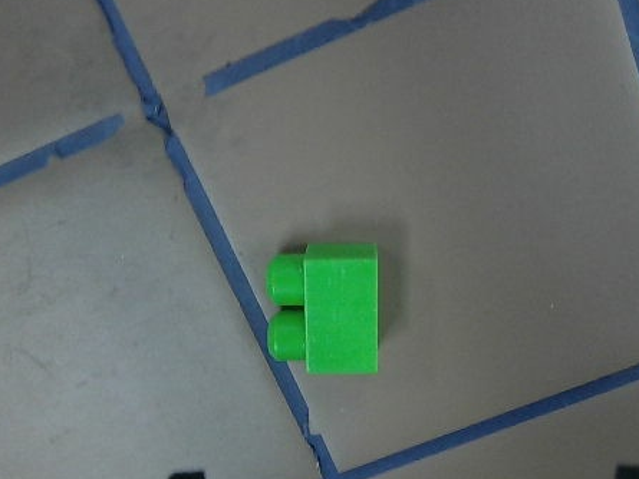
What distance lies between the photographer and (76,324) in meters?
0.380

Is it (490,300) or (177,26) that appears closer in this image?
(177,26)

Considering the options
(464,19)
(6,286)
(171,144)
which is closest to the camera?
(464,19)

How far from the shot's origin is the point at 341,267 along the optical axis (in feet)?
1.089

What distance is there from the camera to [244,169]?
1.157 feet

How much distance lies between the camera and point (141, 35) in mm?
337

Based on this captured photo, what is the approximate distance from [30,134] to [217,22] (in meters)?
0.113

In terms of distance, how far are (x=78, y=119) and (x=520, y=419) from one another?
29.3cm

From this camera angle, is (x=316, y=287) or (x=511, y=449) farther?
(x=511, y=449)

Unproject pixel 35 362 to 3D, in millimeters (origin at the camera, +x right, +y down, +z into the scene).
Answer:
(-160, 70, 387)

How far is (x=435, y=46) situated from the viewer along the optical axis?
33.1cm

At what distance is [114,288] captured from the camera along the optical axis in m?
0.373

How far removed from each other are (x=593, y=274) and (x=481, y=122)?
0.105 meters

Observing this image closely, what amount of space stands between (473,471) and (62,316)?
25.2 cm

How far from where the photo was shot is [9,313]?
38.0 centimetres

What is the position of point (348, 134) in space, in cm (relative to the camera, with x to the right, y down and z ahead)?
(1.5, -5.5, 34.5)

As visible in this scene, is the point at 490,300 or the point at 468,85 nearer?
the point at 468,85

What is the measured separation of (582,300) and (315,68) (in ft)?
0.628

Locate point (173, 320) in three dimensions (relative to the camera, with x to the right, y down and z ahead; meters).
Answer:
(-0.081, 0.045, 0.377)

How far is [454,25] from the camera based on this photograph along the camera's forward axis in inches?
12.92

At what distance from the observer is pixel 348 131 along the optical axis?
0.344 meters

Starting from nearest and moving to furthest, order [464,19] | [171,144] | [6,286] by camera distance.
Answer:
[464,19] < [171,144] < [6,286]

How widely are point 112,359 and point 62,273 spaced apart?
5.6 cm
